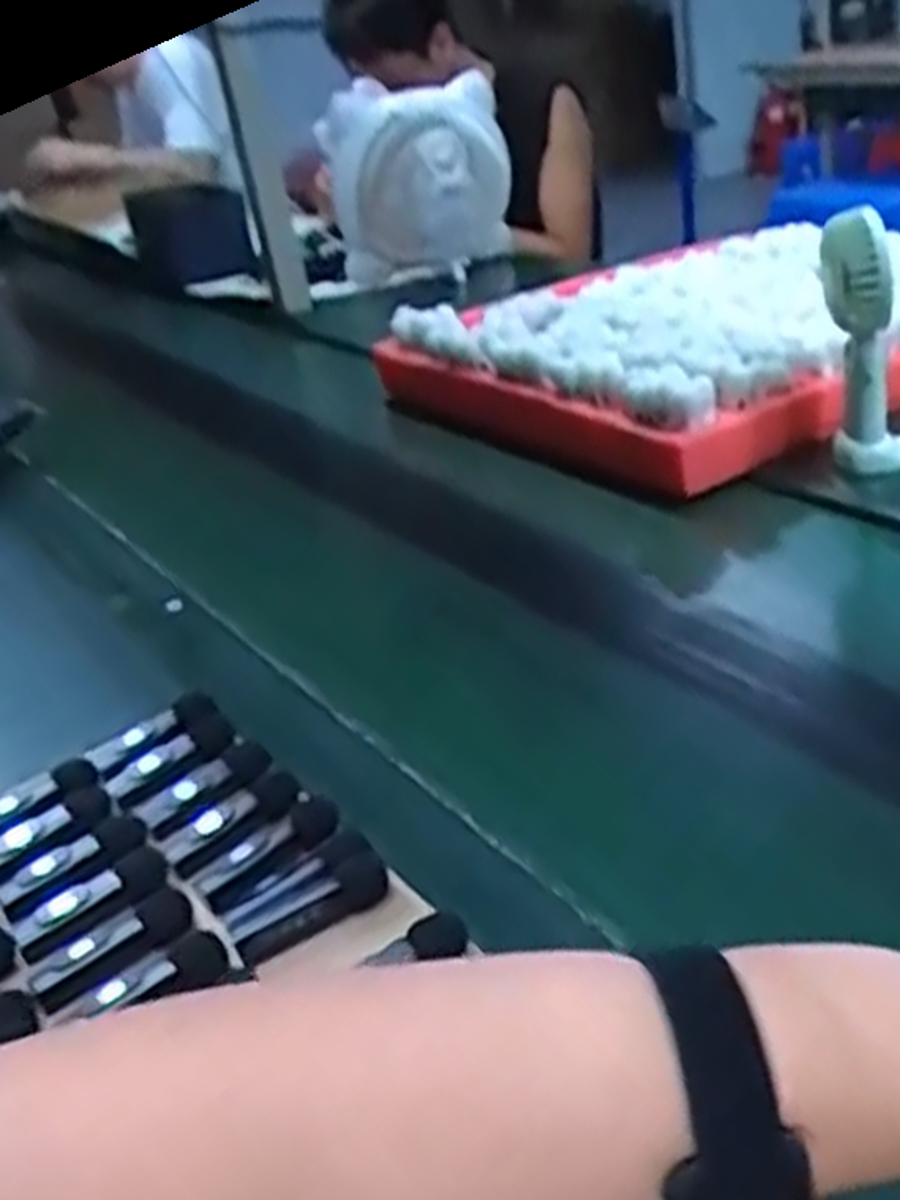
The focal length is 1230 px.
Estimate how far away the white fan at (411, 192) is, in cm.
155.0
